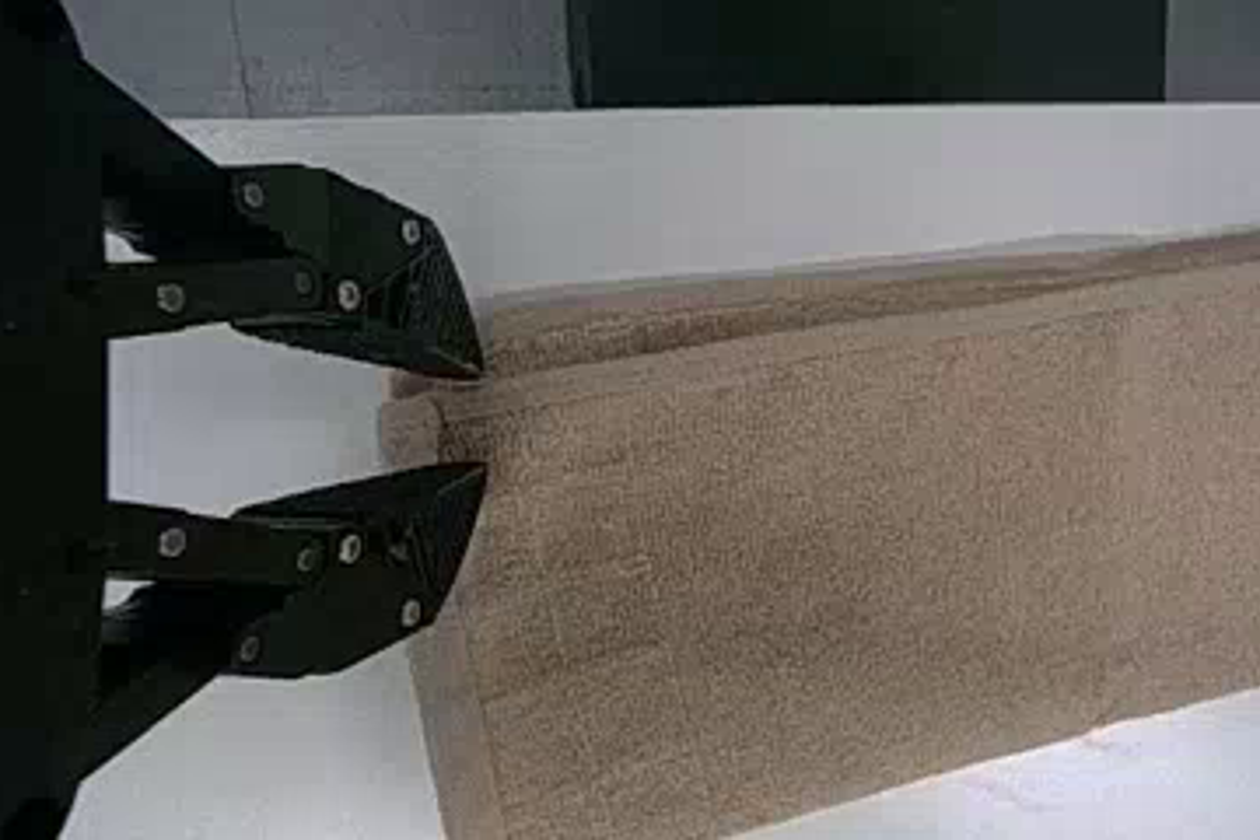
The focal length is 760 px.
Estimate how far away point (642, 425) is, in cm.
21.9
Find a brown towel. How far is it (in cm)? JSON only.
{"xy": [936, 516], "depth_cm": 24.8}
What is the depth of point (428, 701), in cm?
21.3
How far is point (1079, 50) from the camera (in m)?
0.76
